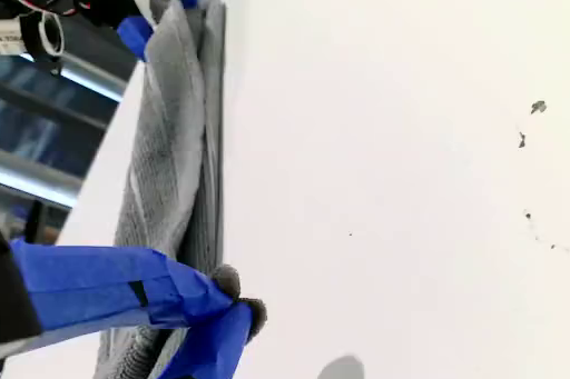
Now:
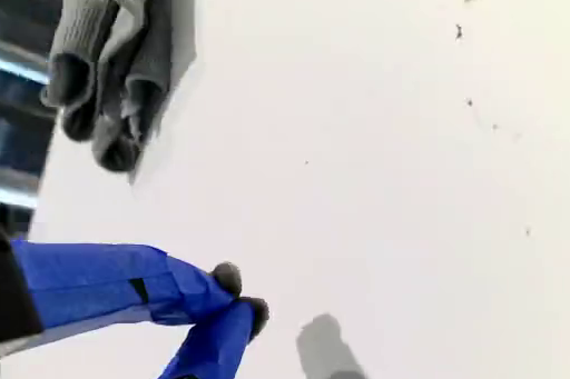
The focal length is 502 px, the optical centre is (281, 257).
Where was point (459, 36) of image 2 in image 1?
[521, 145]
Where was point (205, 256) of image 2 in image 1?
hidden
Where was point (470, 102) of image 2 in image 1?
[528, 215]
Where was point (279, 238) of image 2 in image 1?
[313, 299]
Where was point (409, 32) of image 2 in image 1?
[470, 129]
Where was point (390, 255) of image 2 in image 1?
[425, 343]
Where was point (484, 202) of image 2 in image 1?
[529, 314]
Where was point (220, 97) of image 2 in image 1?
[271, 146]
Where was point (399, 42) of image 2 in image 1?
[458, 136]
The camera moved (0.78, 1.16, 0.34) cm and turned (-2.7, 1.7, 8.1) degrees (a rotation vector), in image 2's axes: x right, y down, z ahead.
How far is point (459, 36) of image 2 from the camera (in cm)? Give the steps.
In image 1: (521, 145)
Lens distortion: small
Without the rotation = (521, 145) rotated by (2.7, -1.7, -8.1) degrees = (486, 90)
Shift in y = 90 - 36 = 54 px
Pixels from centre = 90 - 257 = -167 px
Depth = (focal length * move down - pixels from centre * move ahead) / shift = (502 * 1.16 - (-167) * 0.34) / 54 = (582.32 - (-56.78)) / 54 = 639.1 / 54 = 11.8 cm
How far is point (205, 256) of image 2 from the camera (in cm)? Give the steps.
In image 1: hidden, so can't triangulate
Depth by eye ≈ 21.3 cm
